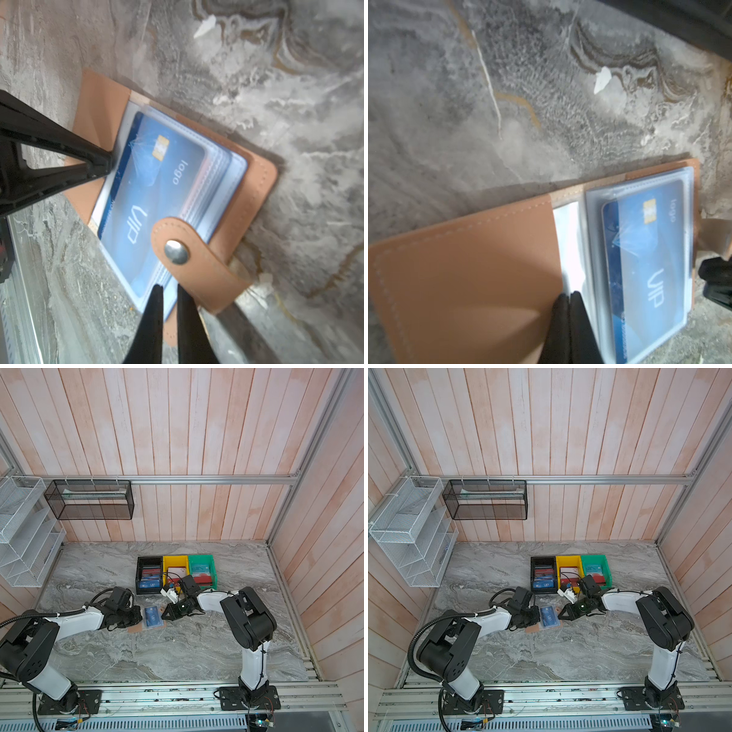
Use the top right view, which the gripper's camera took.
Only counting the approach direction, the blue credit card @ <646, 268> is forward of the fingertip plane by 1.9 cm.
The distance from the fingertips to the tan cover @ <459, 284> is 4.8 cm.
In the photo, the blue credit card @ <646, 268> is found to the right of the gripper.
